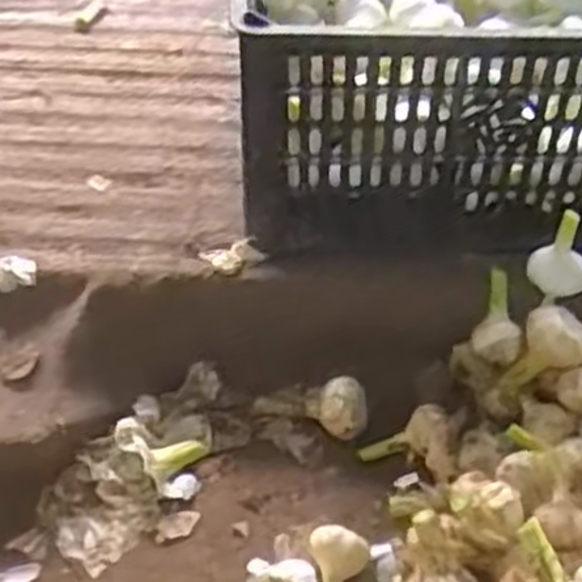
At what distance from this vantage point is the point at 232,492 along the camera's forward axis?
831 millimetres

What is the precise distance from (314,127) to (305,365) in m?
0.280

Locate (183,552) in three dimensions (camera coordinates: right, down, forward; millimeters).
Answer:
(-91, 221, 797)

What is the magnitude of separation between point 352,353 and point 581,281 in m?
0.244

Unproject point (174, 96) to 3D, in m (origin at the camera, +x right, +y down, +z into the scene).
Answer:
(-0.131, -0.221, 1.087)

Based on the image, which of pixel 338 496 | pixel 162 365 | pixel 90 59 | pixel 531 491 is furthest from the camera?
pixel 90 59

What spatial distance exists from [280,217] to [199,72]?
1.055ft

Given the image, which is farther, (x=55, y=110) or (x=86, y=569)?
(x=55, y=110)

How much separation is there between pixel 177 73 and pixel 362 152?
379mm

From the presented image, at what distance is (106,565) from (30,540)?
0.068 m

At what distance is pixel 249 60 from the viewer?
29.37 inches

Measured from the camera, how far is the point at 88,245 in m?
0.898

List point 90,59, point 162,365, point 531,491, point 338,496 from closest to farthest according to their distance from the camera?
point 531,491 < point 338,496 < point 162,365 < point 90,59

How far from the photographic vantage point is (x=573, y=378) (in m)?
0.798

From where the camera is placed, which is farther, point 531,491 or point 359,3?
point 359,3

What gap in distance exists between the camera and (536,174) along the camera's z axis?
0.840 meters

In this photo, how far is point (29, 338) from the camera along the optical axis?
0.855 metres

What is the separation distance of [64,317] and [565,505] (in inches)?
18.08

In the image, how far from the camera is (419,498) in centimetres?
79.4

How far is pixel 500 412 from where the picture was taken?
0.866 metres

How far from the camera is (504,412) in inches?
33.98

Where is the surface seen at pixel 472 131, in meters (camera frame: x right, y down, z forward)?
(0.156, -0.137, 0.809)

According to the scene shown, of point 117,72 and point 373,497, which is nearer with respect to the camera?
point 373,497
